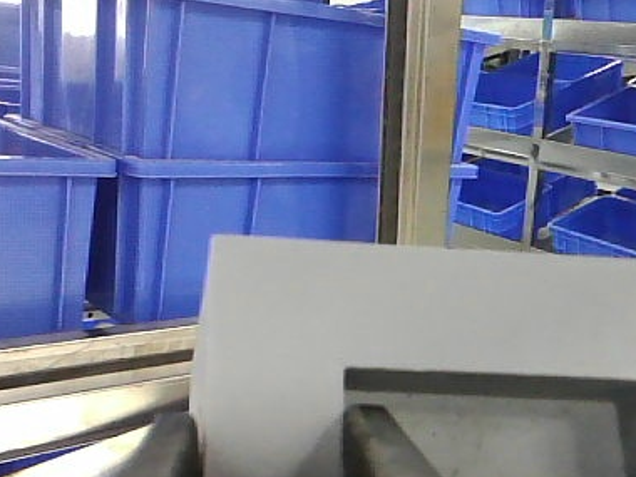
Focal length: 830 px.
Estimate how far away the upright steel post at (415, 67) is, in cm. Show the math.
True size ≈ 6.8 cm
Edges: (385, 66), (455, 69)
Size in the image = √((455 - 385)² + (69 - 66)²) = 70 px
Depth = focal length · true size / size in the image = 830 · 6.8 / 70 = 80.6 cm
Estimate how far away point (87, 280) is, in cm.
83.7
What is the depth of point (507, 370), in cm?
13.6
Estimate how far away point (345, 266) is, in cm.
14.0
